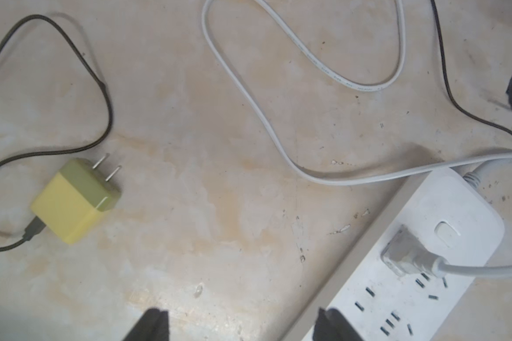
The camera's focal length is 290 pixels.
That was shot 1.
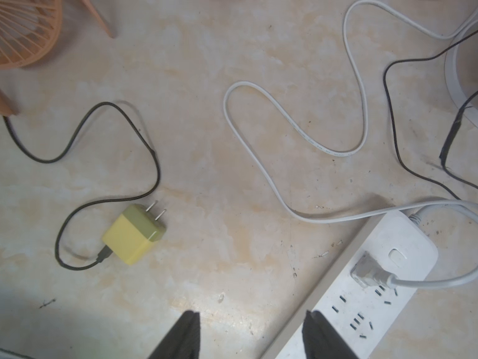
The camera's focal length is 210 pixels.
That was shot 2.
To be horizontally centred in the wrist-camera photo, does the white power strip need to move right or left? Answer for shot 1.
left
